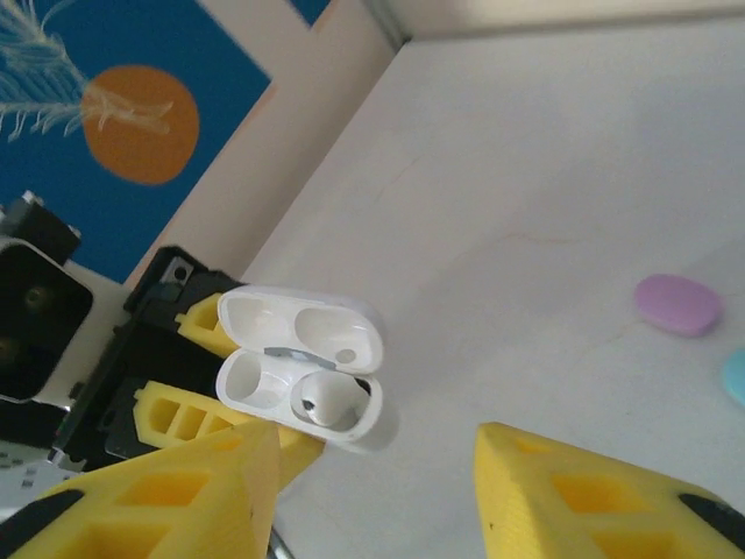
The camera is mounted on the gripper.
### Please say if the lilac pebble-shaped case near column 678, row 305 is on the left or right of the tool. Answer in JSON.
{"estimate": "right"}

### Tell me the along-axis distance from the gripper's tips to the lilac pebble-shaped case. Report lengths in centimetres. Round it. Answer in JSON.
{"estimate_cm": 24}

